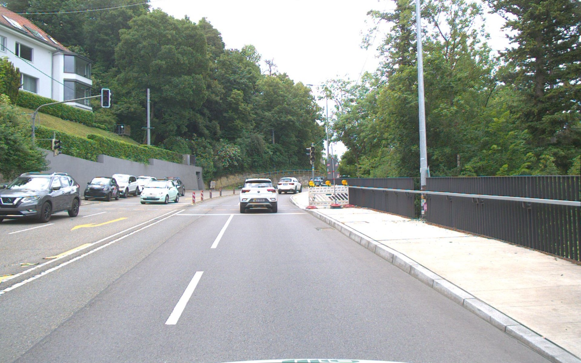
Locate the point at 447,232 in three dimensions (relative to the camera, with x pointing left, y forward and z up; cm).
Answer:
(-372, 1196, -125)

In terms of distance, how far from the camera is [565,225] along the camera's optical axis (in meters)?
8.38

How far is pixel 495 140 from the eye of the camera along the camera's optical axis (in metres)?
20.6

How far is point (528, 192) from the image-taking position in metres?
9.50

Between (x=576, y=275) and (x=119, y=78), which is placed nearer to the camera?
(x=576, y=275)

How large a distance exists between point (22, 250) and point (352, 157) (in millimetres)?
37865

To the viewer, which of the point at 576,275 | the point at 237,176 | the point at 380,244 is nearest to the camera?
the point at 576,275

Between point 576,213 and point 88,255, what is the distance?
30.1 feet

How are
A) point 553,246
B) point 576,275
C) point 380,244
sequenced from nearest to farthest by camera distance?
point 576,275
point 553,246
point 380,244

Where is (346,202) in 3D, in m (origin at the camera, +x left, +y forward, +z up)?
(-2.69, 25.39, -1.21)

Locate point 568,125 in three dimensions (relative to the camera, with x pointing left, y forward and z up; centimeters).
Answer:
(-1117, 1994, 207)

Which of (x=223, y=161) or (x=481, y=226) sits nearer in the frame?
(x=481, y=226)

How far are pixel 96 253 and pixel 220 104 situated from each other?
6666 centimetres

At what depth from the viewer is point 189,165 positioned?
196 ft

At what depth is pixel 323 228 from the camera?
1554cm

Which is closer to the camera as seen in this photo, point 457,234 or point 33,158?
point 457,234

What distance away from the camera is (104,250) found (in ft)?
35.4

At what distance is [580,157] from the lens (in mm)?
20326

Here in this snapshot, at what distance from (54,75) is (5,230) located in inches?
1833

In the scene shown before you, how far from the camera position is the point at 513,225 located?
1000cm

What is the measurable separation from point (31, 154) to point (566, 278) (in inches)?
957

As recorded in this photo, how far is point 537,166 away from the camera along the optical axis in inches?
799

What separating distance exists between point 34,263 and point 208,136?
61766 mm
